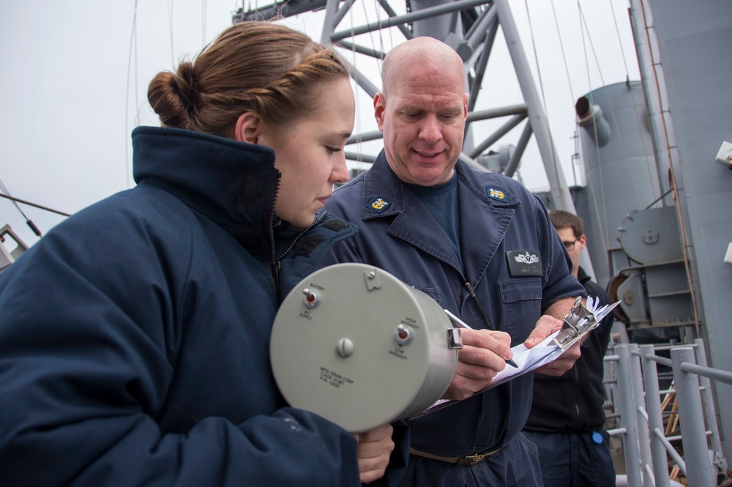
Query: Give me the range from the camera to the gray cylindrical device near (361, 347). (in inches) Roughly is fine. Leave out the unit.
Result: 34
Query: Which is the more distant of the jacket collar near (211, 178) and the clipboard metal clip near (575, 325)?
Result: clipboard metal clip
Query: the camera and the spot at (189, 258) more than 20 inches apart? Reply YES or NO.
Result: YES
